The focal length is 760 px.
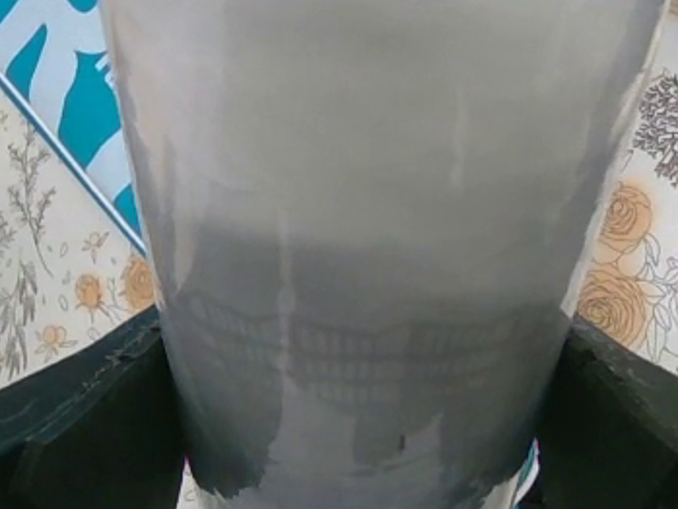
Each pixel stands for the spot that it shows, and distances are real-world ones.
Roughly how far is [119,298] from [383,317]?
0.367m

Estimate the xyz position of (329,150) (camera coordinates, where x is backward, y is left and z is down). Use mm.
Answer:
(-68, 1, -9)

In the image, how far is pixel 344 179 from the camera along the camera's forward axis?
0.070m

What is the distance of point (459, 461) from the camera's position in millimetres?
102

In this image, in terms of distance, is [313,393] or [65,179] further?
[65,179]

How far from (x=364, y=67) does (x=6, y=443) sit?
0.169 feet

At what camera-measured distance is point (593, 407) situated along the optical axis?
0.102 m

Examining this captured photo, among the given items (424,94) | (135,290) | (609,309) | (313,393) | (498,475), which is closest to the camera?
(424,94)

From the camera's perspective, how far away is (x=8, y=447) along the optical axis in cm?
7.6

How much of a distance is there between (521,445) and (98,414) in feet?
0.199

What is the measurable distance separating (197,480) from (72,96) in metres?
0.344

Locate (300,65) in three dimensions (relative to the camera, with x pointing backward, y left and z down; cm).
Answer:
(-6.3, 0.3, -1.6)

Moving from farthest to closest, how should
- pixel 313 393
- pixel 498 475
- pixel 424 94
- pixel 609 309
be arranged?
pixel 609 309 → pixel 498 475 → pixel 313 393 → pixel 424 94

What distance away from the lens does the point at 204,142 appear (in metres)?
0.073

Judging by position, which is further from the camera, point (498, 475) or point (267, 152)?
point (498, 475)

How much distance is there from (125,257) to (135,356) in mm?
327

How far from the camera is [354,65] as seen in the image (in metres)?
0.062

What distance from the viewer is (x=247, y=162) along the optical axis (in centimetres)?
7.2

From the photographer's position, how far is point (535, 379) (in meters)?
0.103

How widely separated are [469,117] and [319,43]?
0.015 metres

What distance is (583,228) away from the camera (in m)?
0.085

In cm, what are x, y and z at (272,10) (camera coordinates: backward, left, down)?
(-6.1, 0.5, -2.0)

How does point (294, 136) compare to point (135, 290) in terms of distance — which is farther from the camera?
point (135, 290)
